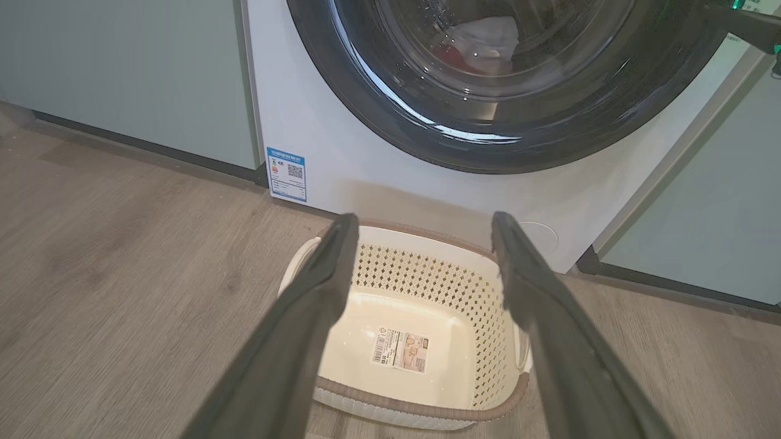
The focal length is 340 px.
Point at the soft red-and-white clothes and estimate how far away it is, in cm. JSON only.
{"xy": [481, 39], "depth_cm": 42.6}
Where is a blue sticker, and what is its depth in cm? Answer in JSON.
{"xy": [285, 174], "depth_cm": 61.8}
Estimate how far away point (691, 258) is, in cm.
60.3
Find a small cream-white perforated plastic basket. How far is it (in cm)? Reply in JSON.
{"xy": [424, 275], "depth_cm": 55.3}
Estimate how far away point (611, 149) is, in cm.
47.6
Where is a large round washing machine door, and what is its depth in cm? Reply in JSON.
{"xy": [478, 151], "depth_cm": 46.6}
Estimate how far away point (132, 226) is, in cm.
59.7
